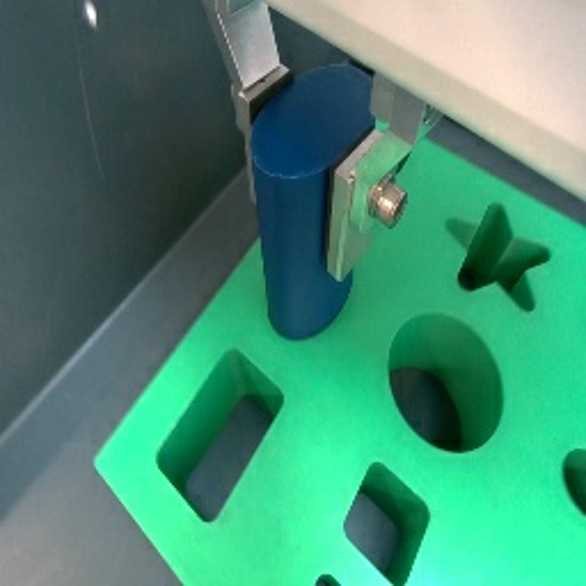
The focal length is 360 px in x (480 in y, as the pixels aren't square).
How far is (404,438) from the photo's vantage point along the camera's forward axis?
0.16m

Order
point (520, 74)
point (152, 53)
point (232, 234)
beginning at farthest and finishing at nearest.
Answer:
point (232, 234) → point (152, 53) → point (520, 74)

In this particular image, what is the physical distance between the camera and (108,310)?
247mm

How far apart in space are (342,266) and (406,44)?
0.07 m

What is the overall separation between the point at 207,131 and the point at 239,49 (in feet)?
0.52

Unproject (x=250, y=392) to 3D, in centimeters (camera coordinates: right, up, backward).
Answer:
(-2.1, -4.5, -21.4)

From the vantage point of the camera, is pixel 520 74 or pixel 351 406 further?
pixel 351 406

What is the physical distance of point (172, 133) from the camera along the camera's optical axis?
246 millimetres

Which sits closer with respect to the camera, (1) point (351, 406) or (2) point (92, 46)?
(1) point (351, 406)

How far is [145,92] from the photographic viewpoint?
220mm

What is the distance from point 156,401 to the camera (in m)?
0.17

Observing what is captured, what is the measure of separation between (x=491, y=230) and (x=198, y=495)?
21.4 cm

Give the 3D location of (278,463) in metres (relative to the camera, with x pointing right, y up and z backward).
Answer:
(-0.004, -0.056, -0.157)

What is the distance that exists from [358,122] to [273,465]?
110mm

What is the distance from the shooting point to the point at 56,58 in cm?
17.8

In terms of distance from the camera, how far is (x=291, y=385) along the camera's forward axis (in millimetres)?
171

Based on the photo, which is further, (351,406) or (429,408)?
(429,408)

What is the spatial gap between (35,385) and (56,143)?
0.11m

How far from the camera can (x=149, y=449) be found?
0.16 m

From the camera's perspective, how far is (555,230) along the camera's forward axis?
20.6cm

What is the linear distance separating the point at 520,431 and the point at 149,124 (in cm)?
24.3

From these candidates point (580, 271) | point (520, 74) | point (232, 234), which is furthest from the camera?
point (232, 234)

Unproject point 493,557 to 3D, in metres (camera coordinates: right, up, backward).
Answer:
(0.081, -0.078, -0.139)
